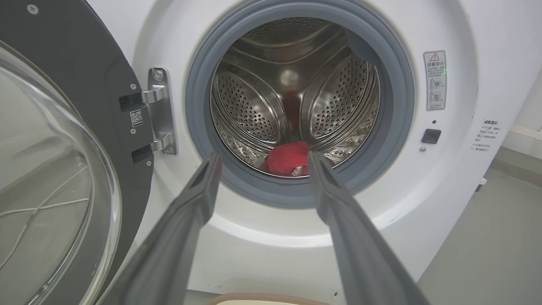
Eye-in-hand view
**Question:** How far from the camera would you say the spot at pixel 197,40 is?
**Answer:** about 29.3 cm

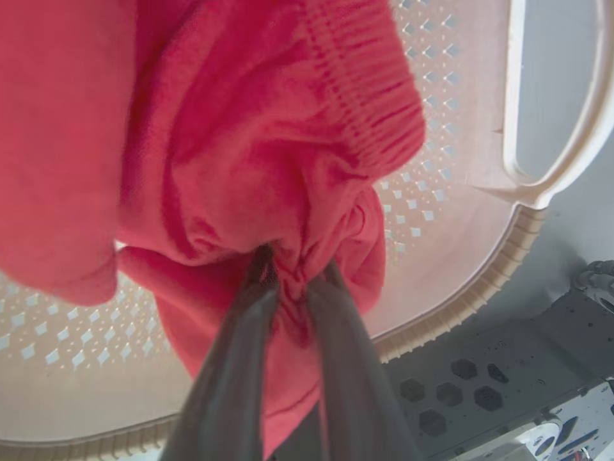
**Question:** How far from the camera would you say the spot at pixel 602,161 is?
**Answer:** about 36.0 cm

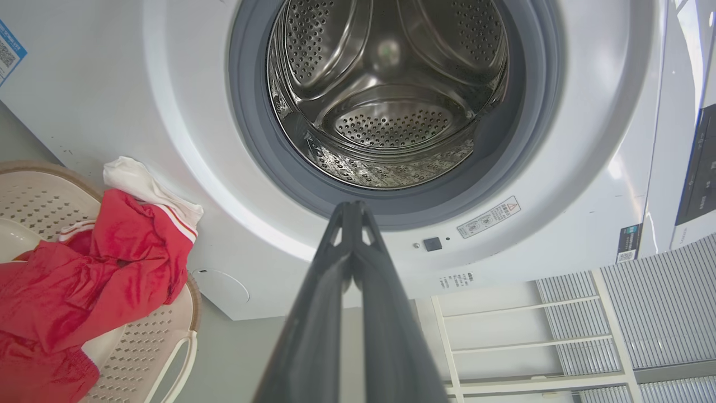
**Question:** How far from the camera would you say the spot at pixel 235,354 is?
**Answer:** about 60.4 cm

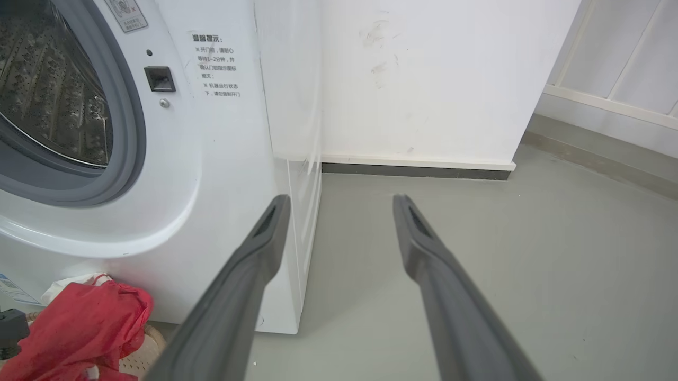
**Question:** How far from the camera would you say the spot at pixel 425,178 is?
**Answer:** about 96.9 cm

